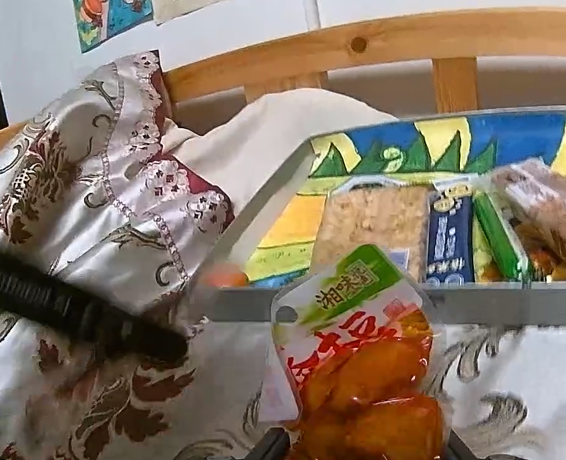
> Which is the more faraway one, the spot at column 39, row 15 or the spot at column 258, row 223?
The spot at column 39, row 15.
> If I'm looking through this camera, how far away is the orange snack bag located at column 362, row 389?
0.123 m.
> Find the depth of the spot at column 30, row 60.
1.023 m.
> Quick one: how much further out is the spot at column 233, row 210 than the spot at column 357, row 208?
0.146 m.
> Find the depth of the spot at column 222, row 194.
0.474 m.
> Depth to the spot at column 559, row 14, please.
0.381 m.
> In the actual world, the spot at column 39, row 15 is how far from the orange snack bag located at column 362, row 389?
1.180 m.
